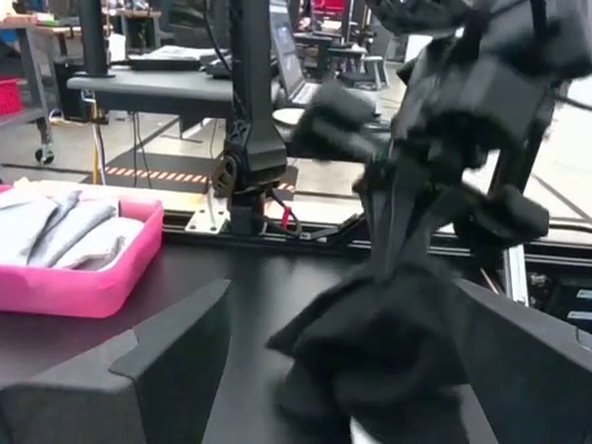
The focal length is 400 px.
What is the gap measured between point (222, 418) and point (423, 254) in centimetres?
22.3

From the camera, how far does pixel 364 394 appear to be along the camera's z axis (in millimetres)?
302

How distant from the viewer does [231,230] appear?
59.2cm

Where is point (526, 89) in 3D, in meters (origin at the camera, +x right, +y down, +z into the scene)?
(0.132, -0.076, 0.225)

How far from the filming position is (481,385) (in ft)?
0.289

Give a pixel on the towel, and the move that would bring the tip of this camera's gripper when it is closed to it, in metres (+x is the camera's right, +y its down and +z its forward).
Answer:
[376, 333], offset (0.042, 0.056, 0.160)

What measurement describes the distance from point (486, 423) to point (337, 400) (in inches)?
5.71

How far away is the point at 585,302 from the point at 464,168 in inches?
19.06

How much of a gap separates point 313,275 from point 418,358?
26.7 centimetres

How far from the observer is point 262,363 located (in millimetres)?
395

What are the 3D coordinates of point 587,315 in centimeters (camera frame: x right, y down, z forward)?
(45.2, 14.4, 60.0)

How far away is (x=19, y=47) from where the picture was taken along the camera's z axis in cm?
280.2

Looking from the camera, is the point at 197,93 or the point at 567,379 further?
the point at 197,93

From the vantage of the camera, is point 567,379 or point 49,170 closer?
point 567,379

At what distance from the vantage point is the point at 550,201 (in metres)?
3.165

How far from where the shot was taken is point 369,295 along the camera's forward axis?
10.48 inches

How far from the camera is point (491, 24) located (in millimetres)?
266

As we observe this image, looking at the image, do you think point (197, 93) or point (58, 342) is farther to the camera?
point (197, 93)
